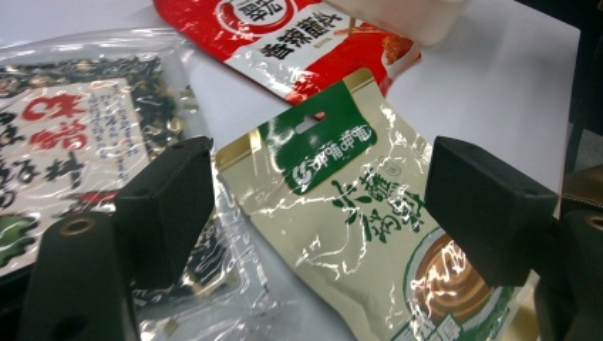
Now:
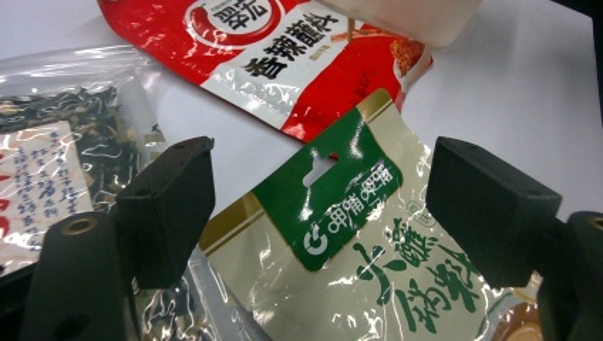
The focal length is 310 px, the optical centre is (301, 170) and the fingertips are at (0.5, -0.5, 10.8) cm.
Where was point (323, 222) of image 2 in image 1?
[308, 161]
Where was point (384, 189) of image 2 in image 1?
[361, 144]
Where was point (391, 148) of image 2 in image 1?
[370, 115]
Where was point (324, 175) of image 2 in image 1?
[313, 127]
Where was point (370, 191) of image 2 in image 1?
[349, 144]
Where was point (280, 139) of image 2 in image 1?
[283, 105]
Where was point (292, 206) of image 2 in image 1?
[285, 146]
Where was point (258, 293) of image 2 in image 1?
[255, 203]
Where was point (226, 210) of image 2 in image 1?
[237, 140]
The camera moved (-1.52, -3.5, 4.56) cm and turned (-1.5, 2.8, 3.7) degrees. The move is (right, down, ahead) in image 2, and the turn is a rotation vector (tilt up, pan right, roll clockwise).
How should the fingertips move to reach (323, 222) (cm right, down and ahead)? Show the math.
Same point in image 1: (308, 161)
Lens distortion: small
With the camera's turn undone = (308, 161) rotated by (1.5, -2.8, -3.7) degrees = (292, 153)
Parallax in y = 153 - 222 = -69 px
Pixels from centre = 153 - 170 = -17 px
Depth = (focal length * move down - pixels from centre * move ahead) / parallax = (310 * (-3.5) - (-17) * 4.56) / (-69) = (-1085 - (-77.52)) / (-69) = -1007.48 / (-69) = 14.6 cm
Right of the camera = (x - centre x) * depth / focal length = (323 - 301) * 14.6 / 310 = 1.0 cm
Down from the camera = (y - centre y) * depth / focal length = (222 - 170) * 14.6 / 310 = 2.4 cm
Offset = (right, down, depth) - fingertips = (1.0, 2.4, 14.6) - (0.5, -0.5, 10.8) = (0.5, 2.9, 3.8) cm
Between the fingers? no
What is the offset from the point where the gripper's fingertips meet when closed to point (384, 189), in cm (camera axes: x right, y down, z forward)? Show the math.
Same point in image 1: (361, 144)
Lens distortion: small
With the camera's turn undone = (361, 144) rotated by (1.5, -2.8, -3.7) degrees = (344, 133)
Parallax in y = 133 - 189 = -56 px
Pixels from centre = 133 - 170 = -37 px
Depth = (focal length * move down - pixels from centre * move ahead) / parallax = (310 * (-3.5) - (-37) * 4.56) / (-56) = (-1085 - (-168.72)) / (-56) = -916.28 / (-56) = 16.4 cm
Right of the camera = (x - centre x) * depth / focal length = (384 - 301) * 16.4 / 310 = 4.4 cm
Down from the camera = (y - centre y) * depth / focal length = (189 - 170) * 16.4 / 310 = 1.0 cm
Offset = (right, down, depth) - fingertips = (4.4, 1.0, 16.4) - (0.5, -0.5, 10.8) = (3.9, 1.5, 5.6) cm
Between the fingers? no
